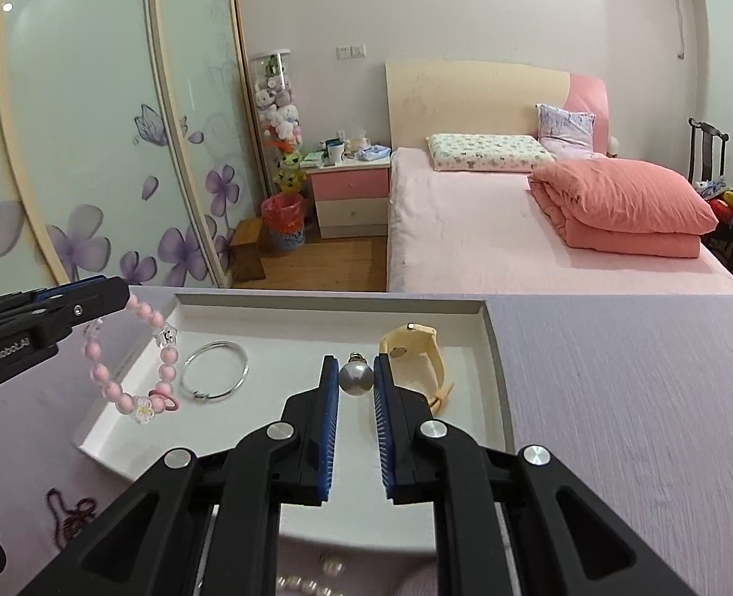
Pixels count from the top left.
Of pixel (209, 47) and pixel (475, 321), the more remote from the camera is pixel (209, 47).
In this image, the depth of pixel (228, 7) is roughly 4.4 feet.
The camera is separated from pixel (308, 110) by 6.1 feet.
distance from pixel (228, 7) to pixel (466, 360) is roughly 7.5 feet
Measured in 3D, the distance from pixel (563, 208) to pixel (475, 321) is 3.3 feet.
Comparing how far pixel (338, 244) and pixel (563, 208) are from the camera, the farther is pixel (338, 244).
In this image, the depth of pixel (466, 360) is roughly 0.9 feet.
